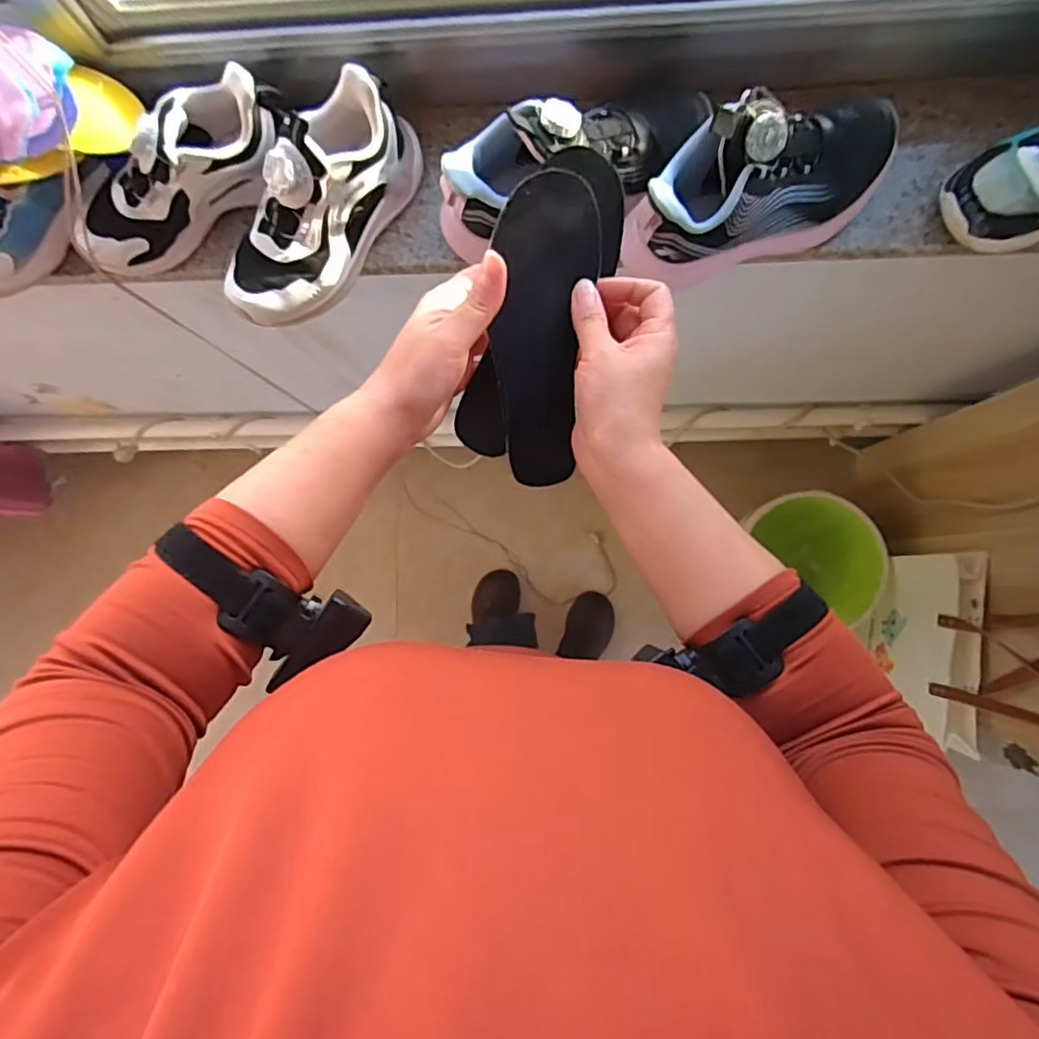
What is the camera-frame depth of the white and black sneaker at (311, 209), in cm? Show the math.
Opposite edges: (388, 101), (239, 312)
True size parallel to the image plane ≈ 20.1 cm
Size in pixels = √((388 - 239)² + (312 - 101)²) = 258 px
Focal length ≈ 610 px
Depth = focal length × true size / size in pixels = 610 × 20.1 / 258 = 47.5 cm
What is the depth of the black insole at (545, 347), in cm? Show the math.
Opposite edges: (549, 167), (535, 488)
True size parallel to the image plane ≈ 21.2 cm
Size in pixels = √((549 - 535)² + (488 - 167)²) = 321 px
Depth = focal length × true size / size in pixels = 610 × 21.2 / 321 = 40.3 cm
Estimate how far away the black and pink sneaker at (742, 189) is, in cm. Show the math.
Opposite edges: (626, 218), (897, 138)
True size parallel to the image plane ≈ 20.9 cm
Size in pixels = √((897 - 626)² + (218 - 138)²) = 283 px
Depth = focal length × true size / size in pixels = 610 × 20.9 / 283 = 45.0 cm
